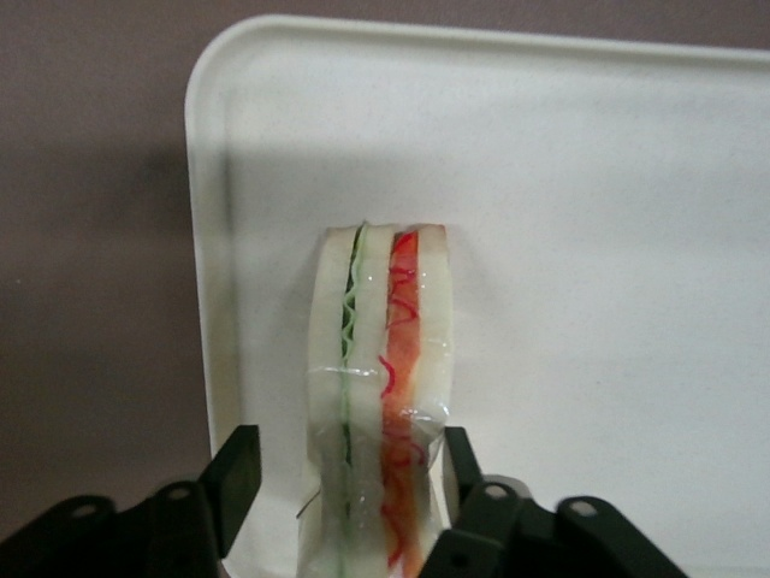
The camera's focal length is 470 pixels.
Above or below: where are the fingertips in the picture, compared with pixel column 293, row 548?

Above.

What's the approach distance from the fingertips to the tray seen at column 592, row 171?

0.037 m.

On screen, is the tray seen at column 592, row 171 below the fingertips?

No.

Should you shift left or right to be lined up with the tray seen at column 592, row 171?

Right.

